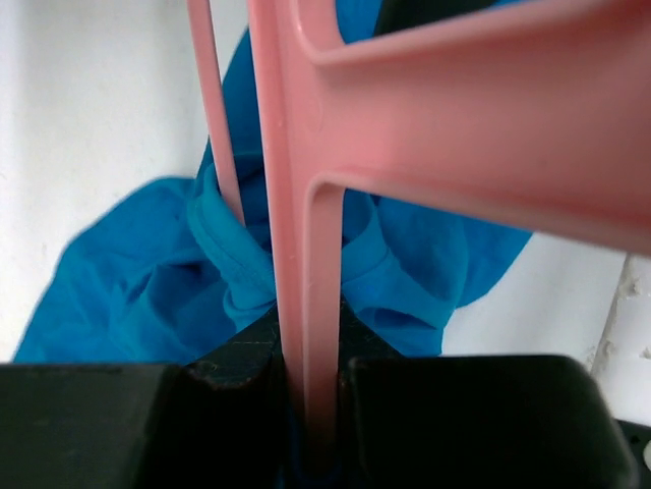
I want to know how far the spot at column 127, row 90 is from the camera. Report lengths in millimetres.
297 mm
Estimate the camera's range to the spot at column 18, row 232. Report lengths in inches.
12.9 in
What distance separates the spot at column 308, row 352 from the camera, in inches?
3.2 in
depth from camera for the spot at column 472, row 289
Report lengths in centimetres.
26.8 cm
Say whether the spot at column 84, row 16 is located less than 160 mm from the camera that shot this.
no
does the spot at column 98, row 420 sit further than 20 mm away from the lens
yes
